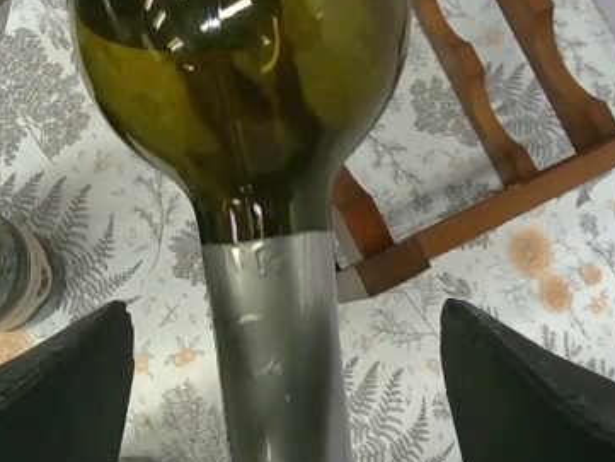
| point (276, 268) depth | 13.4 cm |
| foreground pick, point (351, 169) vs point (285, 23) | point (285, 23) |
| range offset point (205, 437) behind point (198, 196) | 36.9 cm |
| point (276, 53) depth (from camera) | 12.1 cm |
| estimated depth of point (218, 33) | 11.9 cm |
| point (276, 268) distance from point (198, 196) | 2.2 cm |
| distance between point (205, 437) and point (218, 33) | 43.7 cm |
